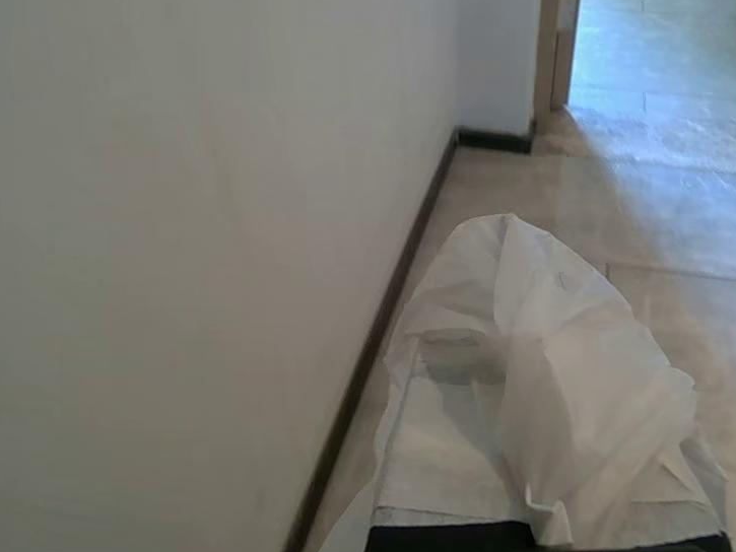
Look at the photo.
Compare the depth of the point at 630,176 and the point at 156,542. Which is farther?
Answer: point at 630,176
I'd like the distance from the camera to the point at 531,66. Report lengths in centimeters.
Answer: 139.5
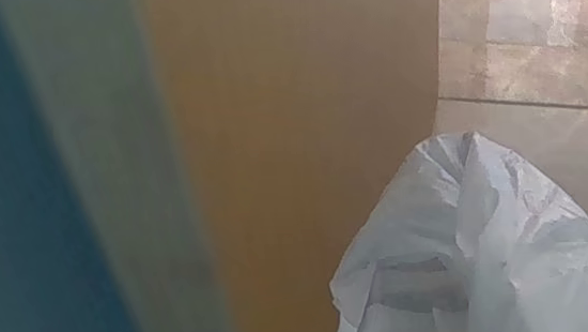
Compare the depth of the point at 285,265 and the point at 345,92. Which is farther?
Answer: point at 345,92
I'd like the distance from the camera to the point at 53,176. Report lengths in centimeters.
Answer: 57.5
